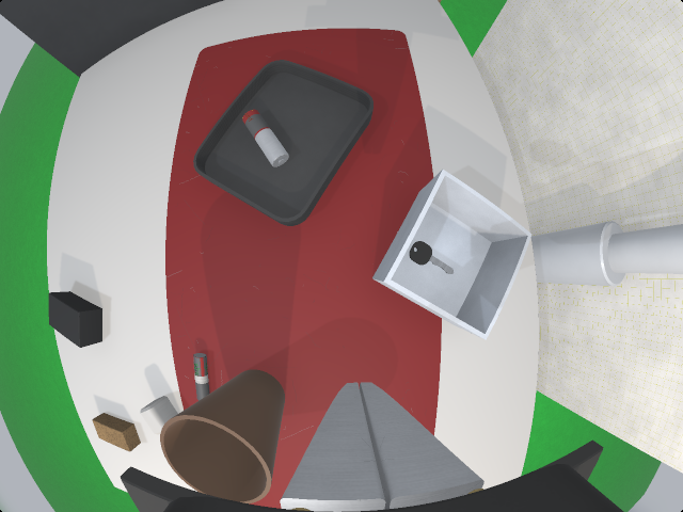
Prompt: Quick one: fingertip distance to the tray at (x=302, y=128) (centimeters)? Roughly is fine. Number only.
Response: 23

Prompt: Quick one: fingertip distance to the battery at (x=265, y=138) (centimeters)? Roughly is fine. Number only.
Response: 22

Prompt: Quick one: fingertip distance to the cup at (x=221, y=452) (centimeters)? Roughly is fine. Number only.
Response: 15

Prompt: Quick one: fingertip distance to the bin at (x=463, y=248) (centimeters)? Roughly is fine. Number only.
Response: 18

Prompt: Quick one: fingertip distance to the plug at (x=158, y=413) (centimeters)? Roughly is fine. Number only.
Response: 24

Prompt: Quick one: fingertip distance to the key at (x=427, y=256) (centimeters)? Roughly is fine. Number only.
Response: 15

